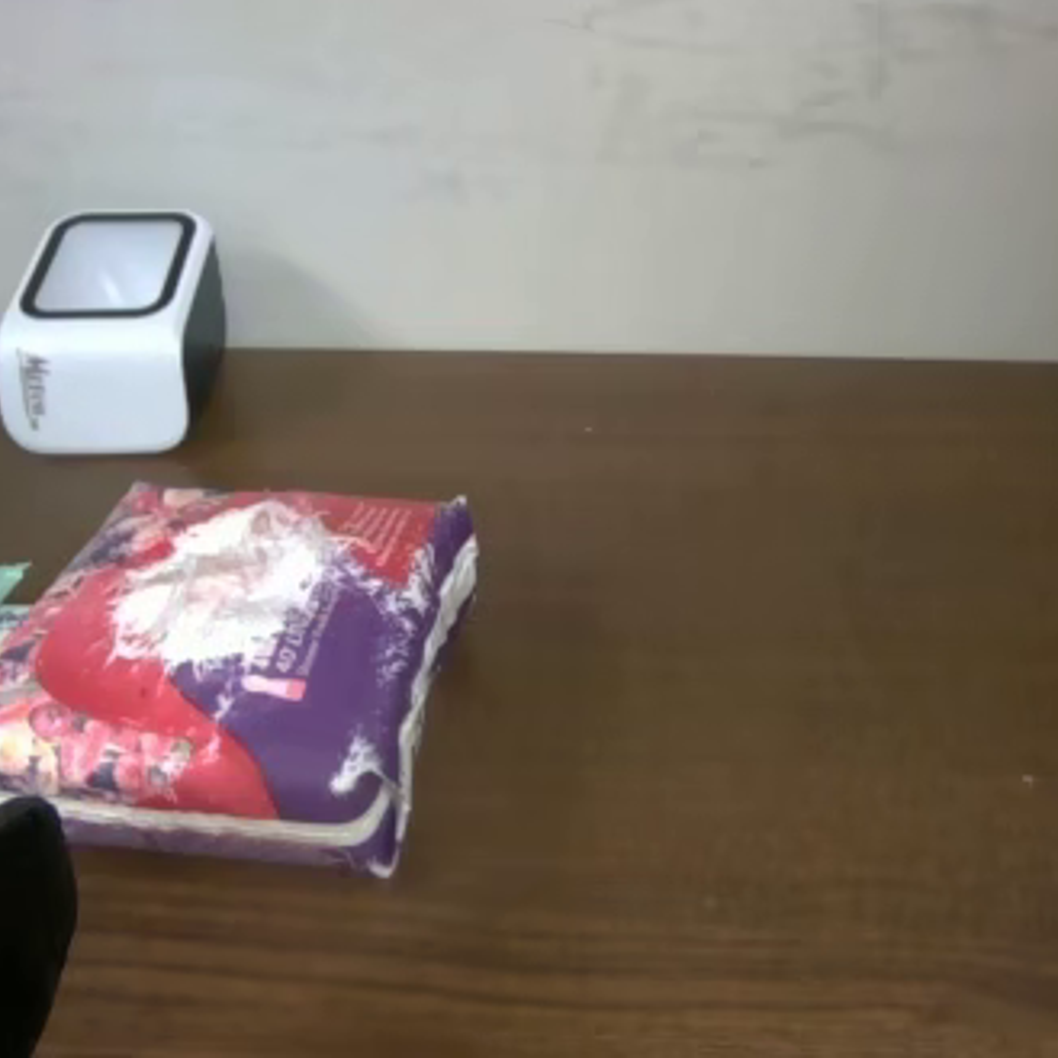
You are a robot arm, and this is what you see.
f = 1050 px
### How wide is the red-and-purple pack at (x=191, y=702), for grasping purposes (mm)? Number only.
120

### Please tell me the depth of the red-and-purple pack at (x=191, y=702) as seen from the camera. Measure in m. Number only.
0.274

